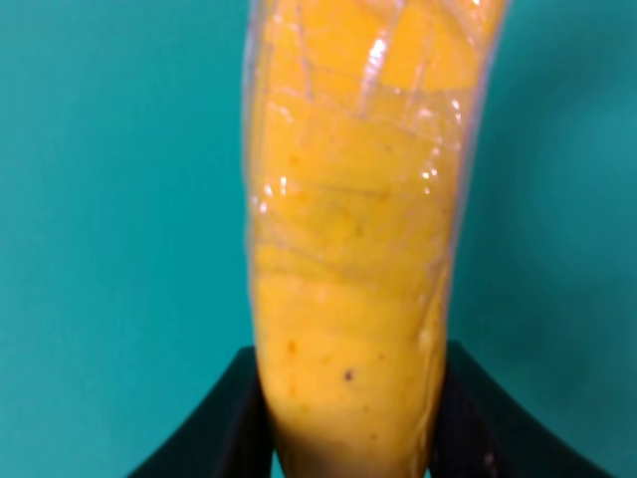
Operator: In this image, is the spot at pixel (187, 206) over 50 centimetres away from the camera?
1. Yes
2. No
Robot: 2
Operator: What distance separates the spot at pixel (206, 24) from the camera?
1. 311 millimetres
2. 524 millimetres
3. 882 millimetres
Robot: 1
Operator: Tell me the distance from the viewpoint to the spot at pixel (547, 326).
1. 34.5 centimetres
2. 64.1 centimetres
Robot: 1
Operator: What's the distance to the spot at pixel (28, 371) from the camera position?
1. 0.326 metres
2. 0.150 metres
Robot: 1
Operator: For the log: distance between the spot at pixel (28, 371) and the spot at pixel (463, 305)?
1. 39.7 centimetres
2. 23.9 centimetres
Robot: 2
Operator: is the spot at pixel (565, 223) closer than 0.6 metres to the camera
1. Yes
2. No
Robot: 1
